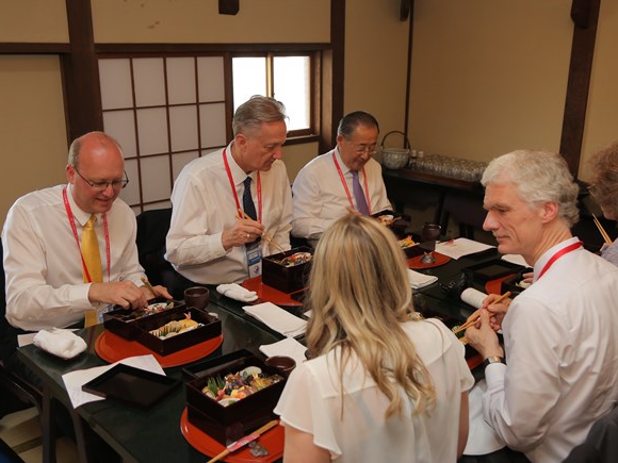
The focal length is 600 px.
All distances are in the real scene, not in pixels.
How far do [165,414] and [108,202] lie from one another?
1074mm

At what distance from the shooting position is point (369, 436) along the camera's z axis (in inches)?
48.4

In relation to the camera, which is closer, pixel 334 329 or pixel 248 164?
pixel 334 329

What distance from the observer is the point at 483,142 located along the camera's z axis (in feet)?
16.9

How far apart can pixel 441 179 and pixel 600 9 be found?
1625mm

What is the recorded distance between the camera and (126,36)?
3.77m

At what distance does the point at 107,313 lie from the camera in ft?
6.87

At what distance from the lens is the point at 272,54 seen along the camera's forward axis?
470 centimetres

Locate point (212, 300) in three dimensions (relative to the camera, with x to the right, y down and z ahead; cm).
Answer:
(-37, 27, 235)

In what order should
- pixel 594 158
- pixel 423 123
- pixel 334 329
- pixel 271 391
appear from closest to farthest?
pixel 334 329, pixel 271 391, pixel 594 158, pixel 423 123

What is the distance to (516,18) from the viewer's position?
15.5 ft

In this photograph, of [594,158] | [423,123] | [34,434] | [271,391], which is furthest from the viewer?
[423,123]

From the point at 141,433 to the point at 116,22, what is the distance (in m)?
2.92

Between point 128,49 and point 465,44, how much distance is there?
9.32ft

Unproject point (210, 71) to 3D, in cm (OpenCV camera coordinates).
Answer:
(-71, -115, 434)

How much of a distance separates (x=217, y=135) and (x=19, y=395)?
259 cm

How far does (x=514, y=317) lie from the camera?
1.51m

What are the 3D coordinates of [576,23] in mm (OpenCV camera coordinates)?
(1920, -1489, 4323)

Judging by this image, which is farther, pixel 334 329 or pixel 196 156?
pixel 196 156

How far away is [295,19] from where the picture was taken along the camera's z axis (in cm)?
466

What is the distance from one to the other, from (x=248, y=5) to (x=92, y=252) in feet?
8.47

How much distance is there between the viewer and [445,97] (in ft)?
17.6

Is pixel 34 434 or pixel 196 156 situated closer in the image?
pixel 34 434
